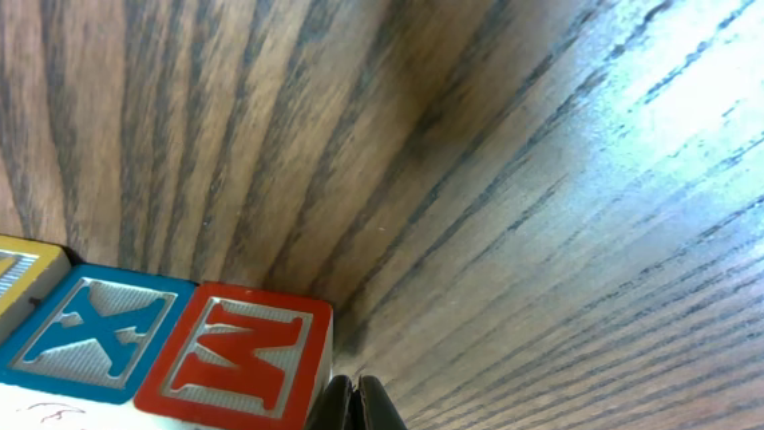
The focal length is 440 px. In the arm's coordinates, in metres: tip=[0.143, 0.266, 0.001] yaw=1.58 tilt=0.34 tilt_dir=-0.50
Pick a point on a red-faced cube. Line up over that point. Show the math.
Red-faced cube: at (240, 374)
Going straight down, the gripper lands at: (357, 355)
Offset right in the picture ≈ -0.018 m
Offset up in the picture ≈ 0.018 m (measured in the arm's xy plane; from this camera angle, the point appears below the landing spot)
Picture right, in the arm's axes = (cos(yaw), sin(yaw)) = (cos(1.58), sin(1.58)) = (-0.009, 1.000)
Picture up, in the arm's axes = (-sin(yaw), cos(yaw)) = (-1.000, -0.009)
Move = offset right × picture right + offset up × picture up = -0.018 × (-0.009, 1.000) + 0.018 × (-1.000, -0.009) = (-0.018, -0.018) m
Target = tip + move = (0.143, 0.266) + (-0.018, -0.018) = (0.125, 0.248) m
Distance to move = √((-0.018)² + (-0.018)²) = 0.025 m
Already lined up (within 0.02 m)? 0.025 ≥ 0.02, so no
